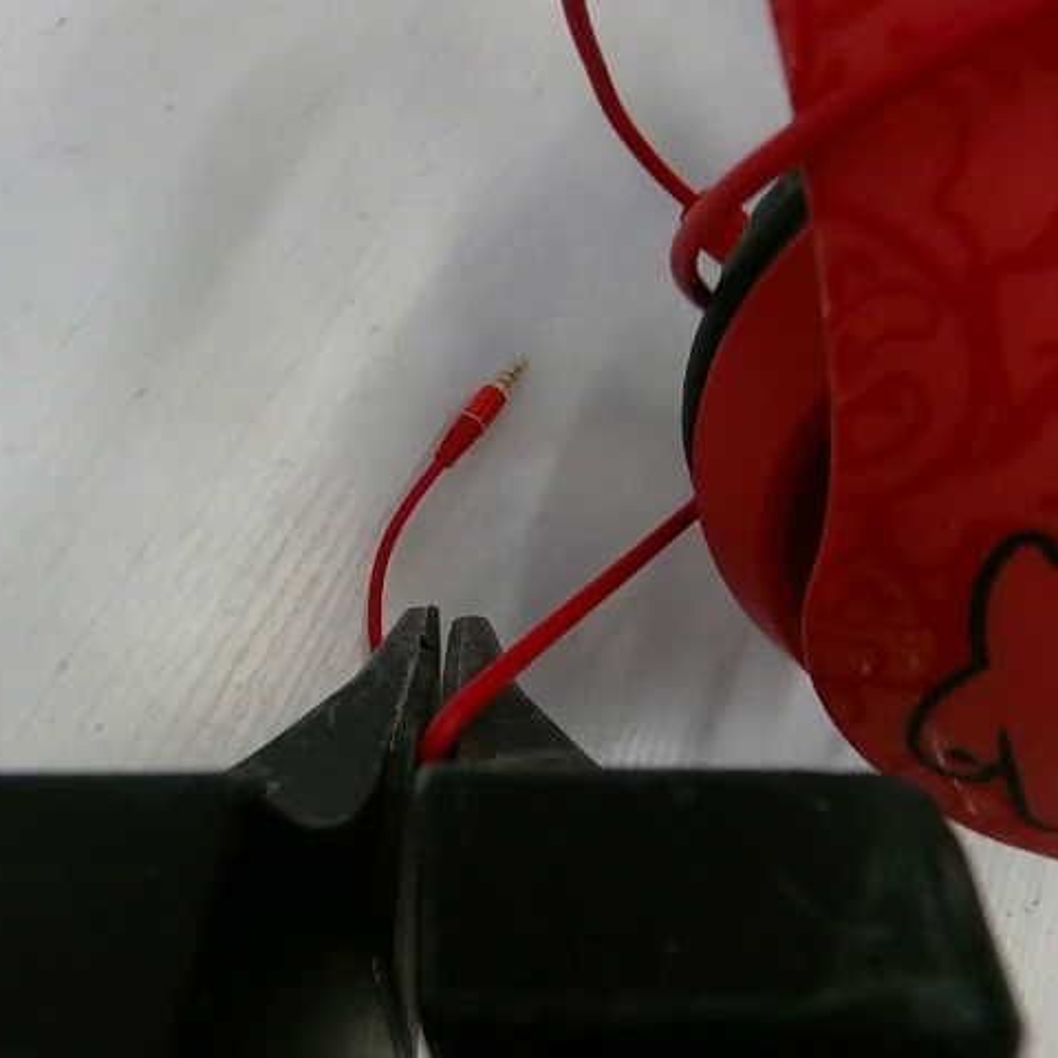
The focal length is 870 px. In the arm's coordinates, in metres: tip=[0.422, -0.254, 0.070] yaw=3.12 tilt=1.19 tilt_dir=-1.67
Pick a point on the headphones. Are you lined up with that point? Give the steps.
Headphones: pixel (944, 386)
Where the gripper would land if it went straight down: (410, 675)
Gap right in the image ~ 0.024 m
Gap up in the image ~ 0.005 m
Image right, in the arm's axes = (cos(yaw), sin(yaw)) = (cos(3.12), sin(3.12)) = (-1.000, 0.022)
Image up, in the arm's axes = (-sin(yaw), cos(yaw)) = (-0.022, -1.000)
Move = gap right * image right + gap up * image up = 0.024 * (-1.000, 0.022) + 0.005 * (-0.022, -1.000) = (-0.024, -0.004) m
New position = tip + move = (0.422, -0.254) + (-0.024, -0.004) = (0.398, -0.258) m
Distance to move = sqrt((-0.024)**2 + (-0.004)**2) = 0.024 m
Lined up (within 0.02 m)? 0.024 >= 0.02, so no
